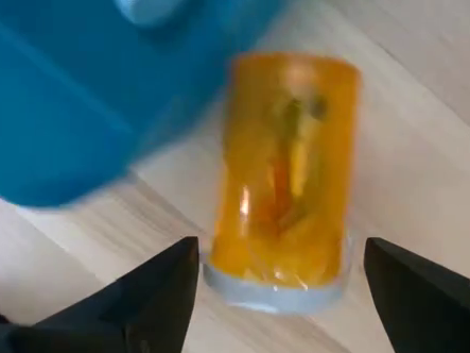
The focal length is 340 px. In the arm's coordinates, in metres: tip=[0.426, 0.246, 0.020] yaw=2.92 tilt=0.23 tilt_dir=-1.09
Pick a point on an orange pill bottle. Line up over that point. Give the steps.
Orange pill bottle: at (282, 182)
Where the gripper would land: (289, 251)
Offset right in the picture ~ -0.001 m
Offset up in the picture ~ 0.023 m
Picture right, in the arm's axes = (cos(yaw), sin(yaw)) = (cos(2.92), sin(2.92)) = (-0.976, 0.220)
Picture up, in the arm's axes = (-sin(yaw), cos(yaw)) = (-0.220, -0.976)
Move = offset right * picture right + offset up * picture up = -0.001 * (-0.976, 0.220) + 0.023 * (-0.220, -0.976) = (-0.004, -0.023) m
Goal = tip + move = (0.426, 0.246) + (-0.004, -0.023) = (0.422, 0.223) m
Distance to move = sqrt((-0.004)**2 + (-0.023)**2) = 0.023 m
Lined up to begin with (within 0.02 m)? 0.023 >= 0.02, so no
